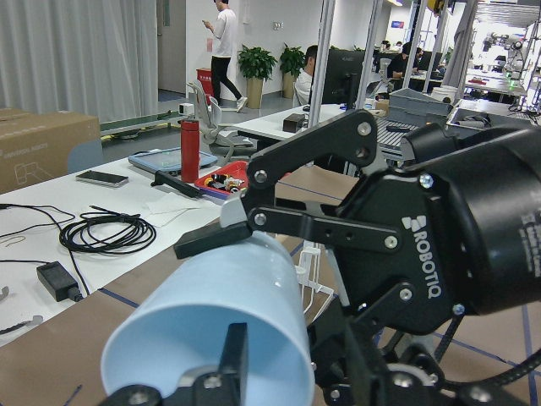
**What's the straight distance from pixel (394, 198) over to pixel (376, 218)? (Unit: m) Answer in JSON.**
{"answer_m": 0.012}

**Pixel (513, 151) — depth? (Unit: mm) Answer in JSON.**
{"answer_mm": 162}

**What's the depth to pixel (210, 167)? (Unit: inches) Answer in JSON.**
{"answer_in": 60.5}

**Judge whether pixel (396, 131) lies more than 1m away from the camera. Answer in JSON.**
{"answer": true}

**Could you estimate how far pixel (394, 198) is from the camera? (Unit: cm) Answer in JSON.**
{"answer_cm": 17.0}

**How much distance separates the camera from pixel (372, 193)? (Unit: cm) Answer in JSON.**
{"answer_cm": 17.1}

